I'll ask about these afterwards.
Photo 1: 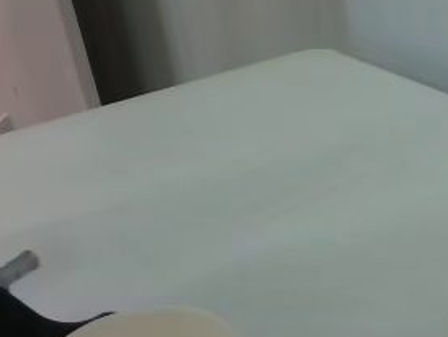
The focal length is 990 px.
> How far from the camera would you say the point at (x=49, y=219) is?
It's 69.5 cm away.
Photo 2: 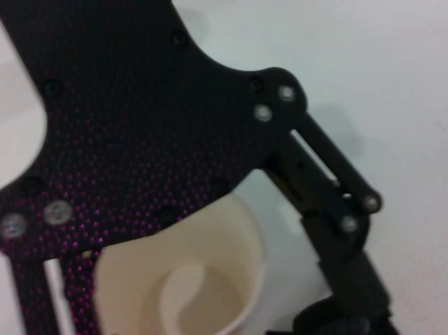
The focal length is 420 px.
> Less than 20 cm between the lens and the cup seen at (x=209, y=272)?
Nope.
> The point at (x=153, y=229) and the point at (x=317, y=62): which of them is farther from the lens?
It's the point at (x=317, y=62).
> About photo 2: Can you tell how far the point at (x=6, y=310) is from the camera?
Approximately 23.9 cm.
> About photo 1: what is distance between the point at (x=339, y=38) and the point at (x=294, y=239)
Roughly 39.4 cm in a straight line.
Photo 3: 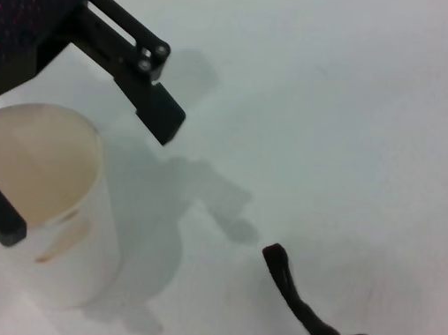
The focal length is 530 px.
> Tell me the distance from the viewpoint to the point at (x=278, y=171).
The point at (x=278, y=171) sits about 32.7 cm away.
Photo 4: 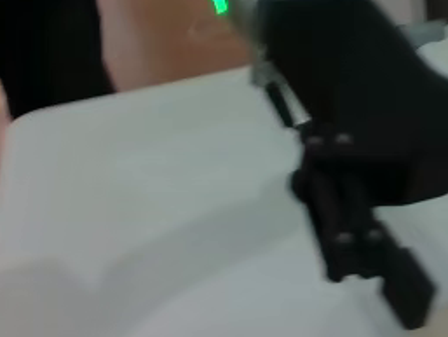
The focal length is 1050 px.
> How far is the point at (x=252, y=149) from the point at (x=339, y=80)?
About 34.1 cm.
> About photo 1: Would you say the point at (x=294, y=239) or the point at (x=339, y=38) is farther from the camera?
Farther: the point at (x=339, y=38)
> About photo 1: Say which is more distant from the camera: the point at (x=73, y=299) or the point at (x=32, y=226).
The point at (x=32, y=226) lies farther out.
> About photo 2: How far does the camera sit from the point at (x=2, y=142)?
It's about 30.8 cm away.
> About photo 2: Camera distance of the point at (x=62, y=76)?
10.8 cm or so.
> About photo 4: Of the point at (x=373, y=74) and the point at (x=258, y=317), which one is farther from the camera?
The point at (x=258, y=317) is more distant.
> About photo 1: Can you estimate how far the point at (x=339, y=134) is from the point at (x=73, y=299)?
The distance is about 26.8 cm.
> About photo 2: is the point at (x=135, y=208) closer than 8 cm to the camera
Nope.
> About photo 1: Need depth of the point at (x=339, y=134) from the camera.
That's 76.0 cm.
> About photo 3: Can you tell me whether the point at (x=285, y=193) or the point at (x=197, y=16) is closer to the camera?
The nearer one is the point at (x=285, y=193).
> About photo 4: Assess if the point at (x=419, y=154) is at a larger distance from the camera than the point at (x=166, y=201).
Nope.
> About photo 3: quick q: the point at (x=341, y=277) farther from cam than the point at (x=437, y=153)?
Nope.
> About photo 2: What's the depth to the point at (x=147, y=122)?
Somewhere near 11.2 cm.
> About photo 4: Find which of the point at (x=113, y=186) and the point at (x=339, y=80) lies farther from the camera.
The point at (x=113, y=186), it's more distant.
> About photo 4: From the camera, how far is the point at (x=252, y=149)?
Approximately 72.8 cm.
